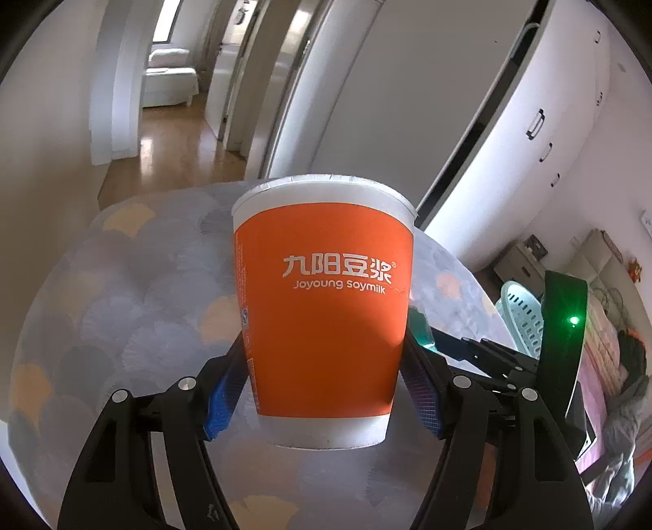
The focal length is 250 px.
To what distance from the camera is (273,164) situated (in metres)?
0.929

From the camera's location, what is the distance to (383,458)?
140 millimetres

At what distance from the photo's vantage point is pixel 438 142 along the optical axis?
1.749ft

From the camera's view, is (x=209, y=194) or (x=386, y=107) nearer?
(x=209, y=194)

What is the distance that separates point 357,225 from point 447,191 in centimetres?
59.5

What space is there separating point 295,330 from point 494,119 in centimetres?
63.2

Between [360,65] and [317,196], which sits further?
[360,65]

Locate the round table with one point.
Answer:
(122, 285)

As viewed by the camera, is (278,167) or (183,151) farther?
(183,151)

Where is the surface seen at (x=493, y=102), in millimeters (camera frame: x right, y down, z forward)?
(387, -386, 384)

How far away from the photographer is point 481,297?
32.0cm

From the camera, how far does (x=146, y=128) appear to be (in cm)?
178.7

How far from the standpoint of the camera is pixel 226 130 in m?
1.810

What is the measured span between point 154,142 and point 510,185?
261.2 centimetres

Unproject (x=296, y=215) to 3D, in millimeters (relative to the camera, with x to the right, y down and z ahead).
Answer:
(-10, -18, 81)

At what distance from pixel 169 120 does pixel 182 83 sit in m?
0.662

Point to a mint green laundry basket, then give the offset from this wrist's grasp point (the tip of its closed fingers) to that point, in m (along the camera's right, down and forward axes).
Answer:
(524, 314), offset (0.499, 0.078, 0.348)

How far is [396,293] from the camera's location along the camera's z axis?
9.0 cm

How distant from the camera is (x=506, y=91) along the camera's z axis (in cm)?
34.7
